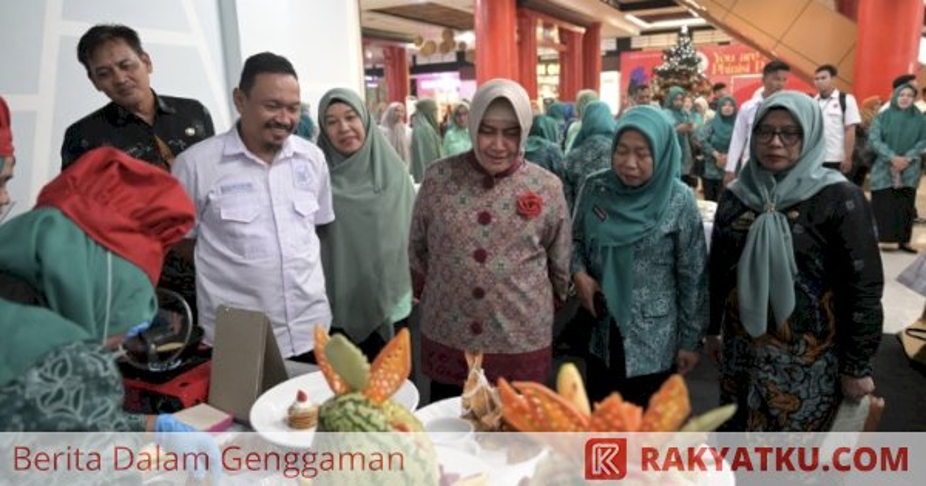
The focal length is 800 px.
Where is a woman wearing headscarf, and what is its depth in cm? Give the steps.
Position in the image: (794, 280)
Edges: (790, 91), (794, 428)
Size in the image = sqrt((794 - 790)**2 + (428 - 91)**2) = 337 px
True size ~ 100.4 cm
Distance from the camera = focal length * true size / size in the image = 800 * 100.4 / 337 = 238.3 cm
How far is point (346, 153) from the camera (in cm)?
317.5
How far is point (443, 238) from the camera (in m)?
2.484
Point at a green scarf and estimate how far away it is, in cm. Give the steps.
Position in the image: (364, 226)
Edges: (358, 96), (368, 334)
Size in the image = sqrt((368 - 358)**2 + (334 - 96)**2) = 238 px
True size ~ 94.4 cm
Distance from the camera = focal length * true size / size in the image = 800 * 94.4 / 238 = 317.3 cm
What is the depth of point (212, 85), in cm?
422.1
